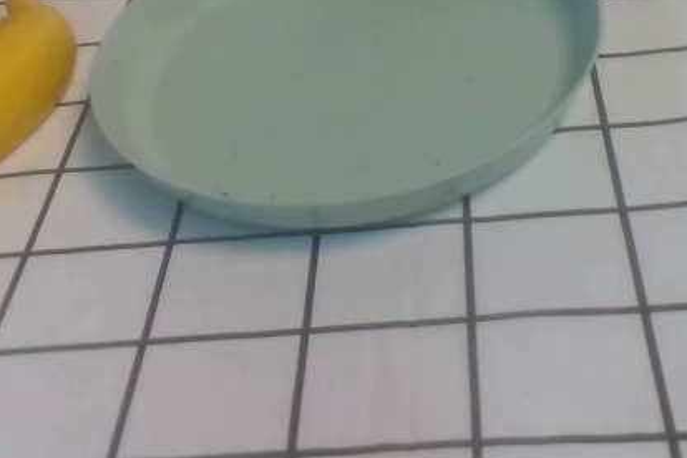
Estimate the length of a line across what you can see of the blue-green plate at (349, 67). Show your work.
Physical size ≈ 18.6 cm
Edge pixels: (95, 106), (600, 28)
Size in pixels = sqrt((600 - 95)^2 + (106 - 28)^2) = 511 px
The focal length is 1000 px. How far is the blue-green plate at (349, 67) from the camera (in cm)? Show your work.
Distance = focal length * physical size / size in pixels = 1000 * 18.6 / 511 = 36.4 cm
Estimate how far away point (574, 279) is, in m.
0.297
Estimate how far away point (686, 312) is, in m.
0.282
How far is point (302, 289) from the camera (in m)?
0.308
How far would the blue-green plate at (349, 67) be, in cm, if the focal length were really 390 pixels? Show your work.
Distance = focal length * physical size / size in pixels = 390 * 18.6 / 511 = 14.2 cm
